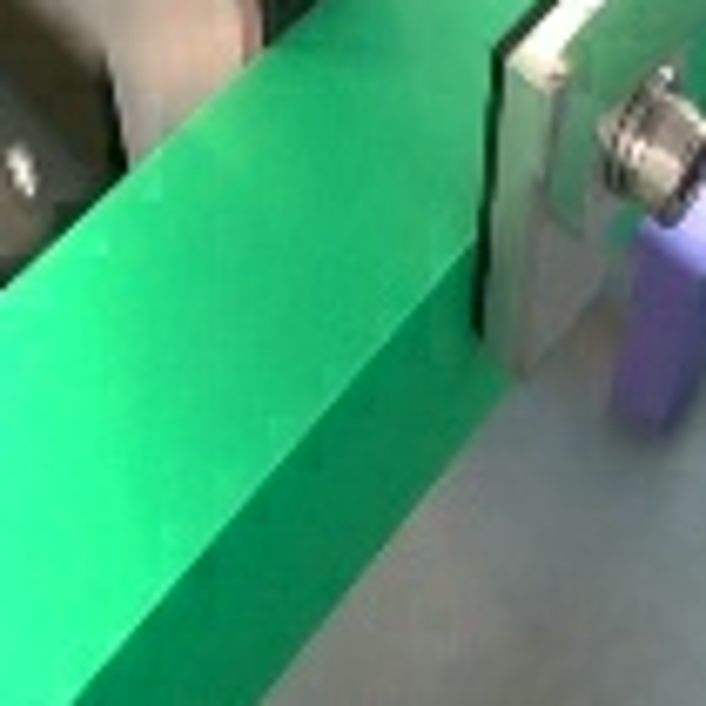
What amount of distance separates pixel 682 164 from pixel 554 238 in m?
0.017

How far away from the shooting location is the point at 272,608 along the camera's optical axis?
0.117 m

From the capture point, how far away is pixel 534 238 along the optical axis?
115 millimetres

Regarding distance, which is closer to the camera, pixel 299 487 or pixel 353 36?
pixel 299 487

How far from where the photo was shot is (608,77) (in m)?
0.106

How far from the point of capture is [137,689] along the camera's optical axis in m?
0.100

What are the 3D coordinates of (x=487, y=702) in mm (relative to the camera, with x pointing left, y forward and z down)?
(-40, 306, 78)

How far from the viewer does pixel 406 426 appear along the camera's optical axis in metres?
0.125

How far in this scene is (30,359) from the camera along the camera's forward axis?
0.111 meters

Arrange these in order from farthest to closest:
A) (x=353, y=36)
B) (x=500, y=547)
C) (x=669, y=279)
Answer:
1. (x=500, y=547)
2. (x=669, y=279)
3. (x=353, y=36)

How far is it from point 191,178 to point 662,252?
21.2 centimetres

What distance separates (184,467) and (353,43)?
5.2 centimetres

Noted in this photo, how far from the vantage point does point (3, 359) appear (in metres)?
0.111

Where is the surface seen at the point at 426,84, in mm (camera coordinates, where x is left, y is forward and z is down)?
(-9, 131, -25)

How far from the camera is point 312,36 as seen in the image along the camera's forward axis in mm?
137

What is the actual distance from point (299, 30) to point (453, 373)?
0.039 meters

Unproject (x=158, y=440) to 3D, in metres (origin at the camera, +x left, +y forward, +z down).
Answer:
(0.020, 0.106, 0.007)

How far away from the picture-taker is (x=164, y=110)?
429 mm

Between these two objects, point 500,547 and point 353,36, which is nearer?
point 353,36

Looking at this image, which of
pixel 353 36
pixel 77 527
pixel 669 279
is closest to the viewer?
pixel 77 527

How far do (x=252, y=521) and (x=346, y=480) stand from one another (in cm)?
1.7

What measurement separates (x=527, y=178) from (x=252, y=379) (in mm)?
33

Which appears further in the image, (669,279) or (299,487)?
(669,279)
